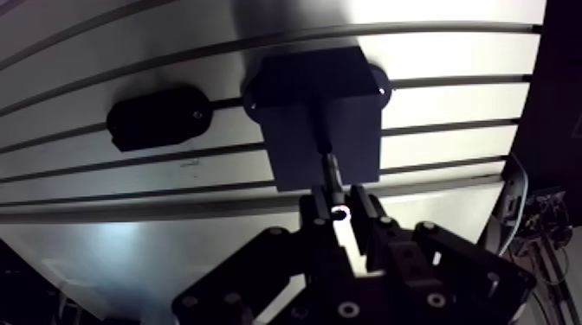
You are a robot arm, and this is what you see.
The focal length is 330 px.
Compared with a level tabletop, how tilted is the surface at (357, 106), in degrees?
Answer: 1
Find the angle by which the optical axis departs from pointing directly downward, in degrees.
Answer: 41
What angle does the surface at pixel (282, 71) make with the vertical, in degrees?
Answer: 2
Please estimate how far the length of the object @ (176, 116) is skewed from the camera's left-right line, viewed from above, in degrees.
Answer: 7
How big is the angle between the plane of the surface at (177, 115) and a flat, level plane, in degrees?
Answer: 20
